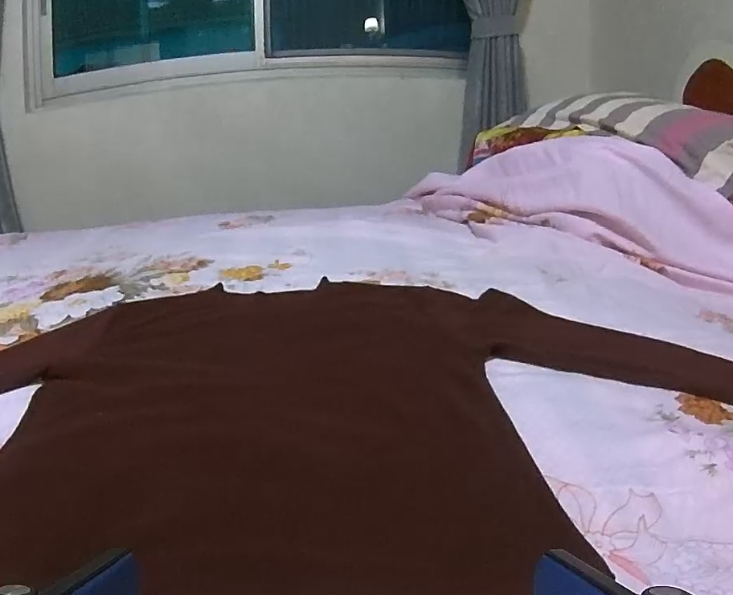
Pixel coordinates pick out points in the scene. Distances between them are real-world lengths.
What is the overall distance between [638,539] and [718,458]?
139 mm

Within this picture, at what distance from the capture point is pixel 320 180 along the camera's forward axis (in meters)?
2.073

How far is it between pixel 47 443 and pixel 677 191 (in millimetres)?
945

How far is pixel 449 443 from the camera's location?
40.2 centimetres

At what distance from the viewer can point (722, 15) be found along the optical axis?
4.067 feet

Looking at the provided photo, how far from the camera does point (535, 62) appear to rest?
202.2 centimetres

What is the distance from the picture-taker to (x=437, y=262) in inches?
34.87

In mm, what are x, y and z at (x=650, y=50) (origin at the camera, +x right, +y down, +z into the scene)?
(877, -811, 1624)

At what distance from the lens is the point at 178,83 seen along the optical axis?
1937mm

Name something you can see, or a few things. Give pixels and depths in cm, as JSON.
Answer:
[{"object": "striped pillow", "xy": [685, 129], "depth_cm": 94.6}]

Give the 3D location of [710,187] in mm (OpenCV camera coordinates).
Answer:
(570, -209, 880)

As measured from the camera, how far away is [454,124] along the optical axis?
208.7 cm

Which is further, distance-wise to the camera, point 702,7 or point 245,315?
point 702,7

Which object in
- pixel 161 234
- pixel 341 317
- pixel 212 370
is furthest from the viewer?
pixel 161 234

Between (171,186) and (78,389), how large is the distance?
1.641m

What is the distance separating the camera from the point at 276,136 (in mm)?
2022

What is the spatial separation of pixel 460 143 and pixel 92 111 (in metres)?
1.299

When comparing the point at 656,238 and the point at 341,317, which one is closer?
the point at 341,317
